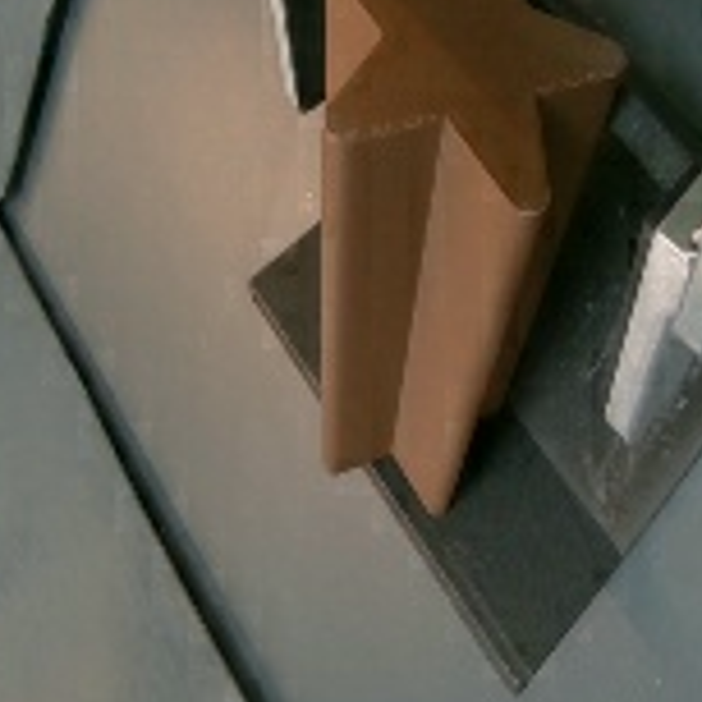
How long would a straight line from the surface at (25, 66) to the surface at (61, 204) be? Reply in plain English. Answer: As the crow flies, the surface at (25, 66) to the surface at (61, 204) is 1.9 inches.
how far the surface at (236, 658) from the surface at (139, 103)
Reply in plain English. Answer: The surface at (236, 658) and the surface at (139, 103) sit about 7.0 inches from each other.
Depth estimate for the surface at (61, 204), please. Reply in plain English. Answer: The camera sees the surface at (61, 204) at a depth of 13.9 inches.
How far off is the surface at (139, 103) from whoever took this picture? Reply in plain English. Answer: The image puts the surface at (139, 103) at a depth of 12.2 inches.
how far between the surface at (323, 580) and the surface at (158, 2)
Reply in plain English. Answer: The estimated distance from the surface at (158, 2) to the surface at (323, 580) is 7.3 inches.
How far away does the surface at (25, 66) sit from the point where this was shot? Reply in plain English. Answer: The image puts the surface at (25, 66) at a depth of 13.5 inches.
